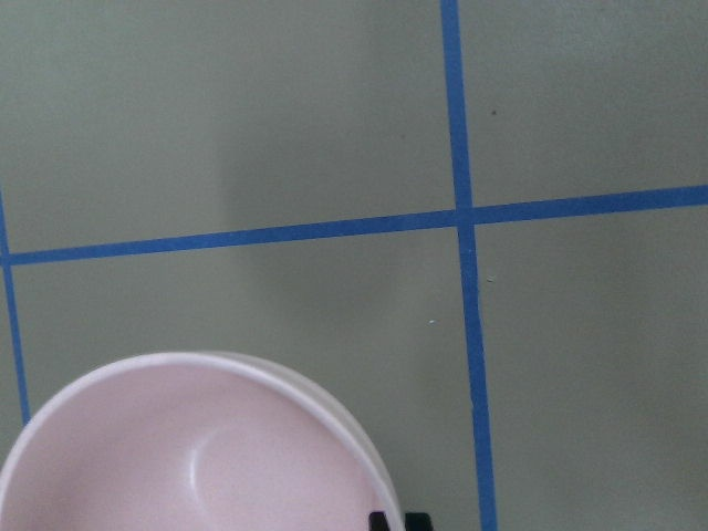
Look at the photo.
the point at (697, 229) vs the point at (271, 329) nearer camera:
The point at (697, 229)
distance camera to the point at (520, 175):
0.293 meters
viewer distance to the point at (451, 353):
0.316 meters
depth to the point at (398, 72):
0.312 meters
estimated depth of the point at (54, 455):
0.179 meters
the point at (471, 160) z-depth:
0.302 meters
